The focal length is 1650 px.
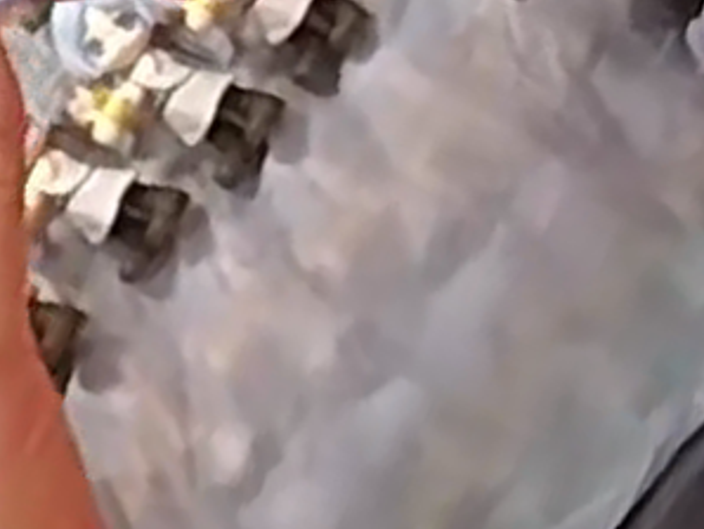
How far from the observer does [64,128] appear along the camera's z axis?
425mm

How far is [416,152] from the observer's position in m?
0.429

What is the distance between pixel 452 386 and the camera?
416 mm

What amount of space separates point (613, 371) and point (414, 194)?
0.222ft

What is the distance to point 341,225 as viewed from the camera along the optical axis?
0.426 meters

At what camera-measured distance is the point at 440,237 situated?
42.4 centimetres

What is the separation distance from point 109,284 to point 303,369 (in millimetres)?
56

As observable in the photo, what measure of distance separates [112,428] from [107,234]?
48 mm

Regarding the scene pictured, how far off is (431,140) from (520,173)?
26mm

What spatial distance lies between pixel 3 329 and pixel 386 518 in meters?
0.172

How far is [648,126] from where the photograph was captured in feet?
1.412

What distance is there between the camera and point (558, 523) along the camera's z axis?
405 mm

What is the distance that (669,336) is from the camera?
1.358 ft

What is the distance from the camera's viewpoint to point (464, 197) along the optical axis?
42.3cm

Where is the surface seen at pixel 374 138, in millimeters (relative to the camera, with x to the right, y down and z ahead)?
(6, -33, 433)

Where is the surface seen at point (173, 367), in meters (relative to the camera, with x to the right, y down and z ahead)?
(-0.045, 0.026, 0.422)

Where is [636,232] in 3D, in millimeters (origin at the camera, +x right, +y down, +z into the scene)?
(73, -8, 419)

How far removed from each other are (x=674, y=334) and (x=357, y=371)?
0.262ft
